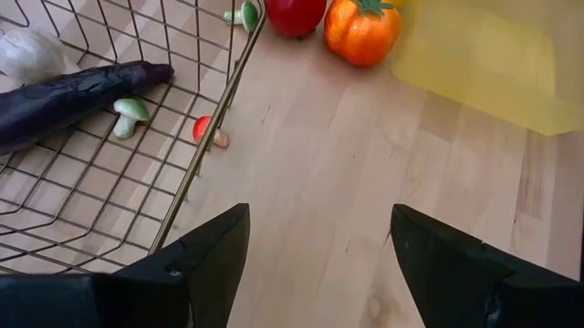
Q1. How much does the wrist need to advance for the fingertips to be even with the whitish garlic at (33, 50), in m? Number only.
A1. 0.160

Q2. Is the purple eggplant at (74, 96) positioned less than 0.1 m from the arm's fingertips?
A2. no

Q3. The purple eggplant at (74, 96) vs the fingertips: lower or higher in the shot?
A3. higher

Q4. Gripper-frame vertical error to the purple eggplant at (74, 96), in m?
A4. up by 0.028

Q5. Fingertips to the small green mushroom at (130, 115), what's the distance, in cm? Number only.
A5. 22.7

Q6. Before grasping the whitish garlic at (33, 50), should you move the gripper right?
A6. no

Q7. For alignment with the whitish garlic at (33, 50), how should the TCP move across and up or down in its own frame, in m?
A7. left by 0.224; up by 0.063

